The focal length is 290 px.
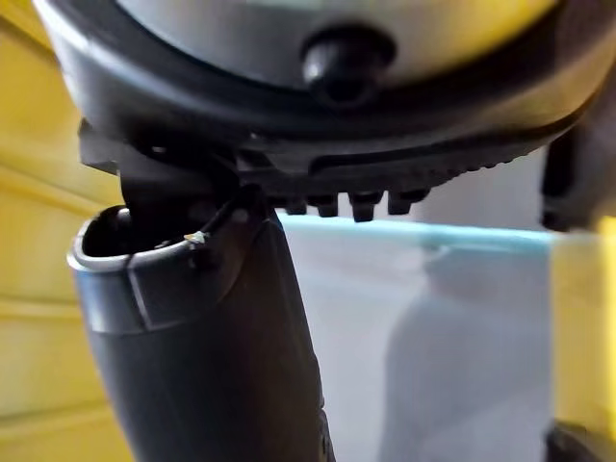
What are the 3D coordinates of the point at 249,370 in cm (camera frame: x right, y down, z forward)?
(-1.5, 3.3, 7.0)

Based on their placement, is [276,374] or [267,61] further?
[276,374]

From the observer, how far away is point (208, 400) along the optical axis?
0.067m

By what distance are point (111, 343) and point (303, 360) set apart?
0.051m

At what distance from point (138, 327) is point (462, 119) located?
84 millimetres

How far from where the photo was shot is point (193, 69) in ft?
0.182

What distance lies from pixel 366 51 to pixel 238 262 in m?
0.051

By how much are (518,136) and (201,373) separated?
9.2 centimetres

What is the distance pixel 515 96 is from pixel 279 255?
6.6cm

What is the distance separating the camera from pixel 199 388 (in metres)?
0.066

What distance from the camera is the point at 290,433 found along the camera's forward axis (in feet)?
0.272

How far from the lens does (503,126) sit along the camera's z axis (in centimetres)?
6.7

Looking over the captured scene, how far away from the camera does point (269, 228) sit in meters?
0.079

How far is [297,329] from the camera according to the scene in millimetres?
89

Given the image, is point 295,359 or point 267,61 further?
point 295,359

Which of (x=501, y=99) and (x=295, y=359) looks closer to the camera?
(x=501, y=99)

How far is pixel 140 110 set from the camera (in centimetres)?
6.1

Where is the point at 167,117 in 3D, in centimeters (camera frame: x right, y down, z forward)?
(-3.1, -2.5, 6.2)

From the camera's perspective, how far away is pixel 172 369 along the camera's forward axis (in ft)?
0.213

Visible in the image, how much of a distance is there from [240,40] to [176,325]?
57 millimetres

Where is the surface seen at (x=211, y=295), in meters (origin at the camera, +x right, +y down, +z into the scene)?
(-0.023, 0.014, 0.065)
